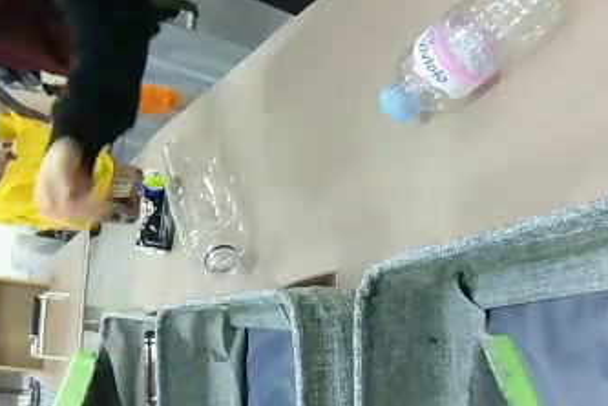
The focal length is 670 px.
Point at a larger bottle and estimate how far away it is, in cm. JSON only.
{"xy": [512, 11], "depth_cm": 41.8}
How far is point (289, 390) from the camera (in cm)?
65.3
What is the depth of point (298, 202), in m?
0.706
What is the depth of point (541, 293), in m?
0.393
